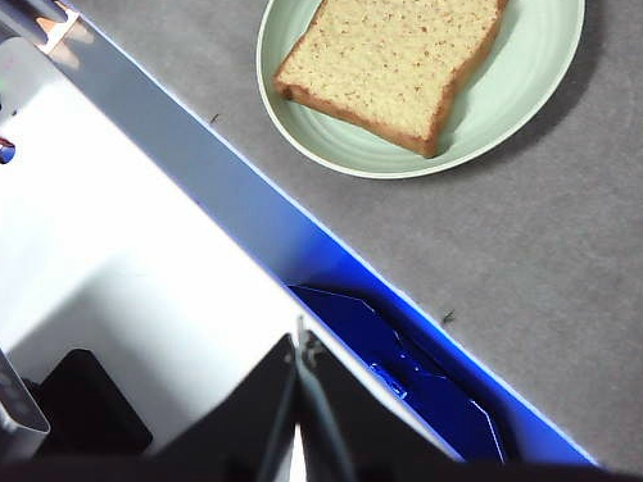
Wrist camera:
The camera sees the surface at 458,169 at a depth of 0.346m.
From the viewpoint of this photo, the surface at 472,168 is 0.343m away.
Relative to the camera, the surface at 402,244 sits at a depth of 0.347m.
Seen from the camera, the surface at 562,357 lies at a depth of 0.303m.
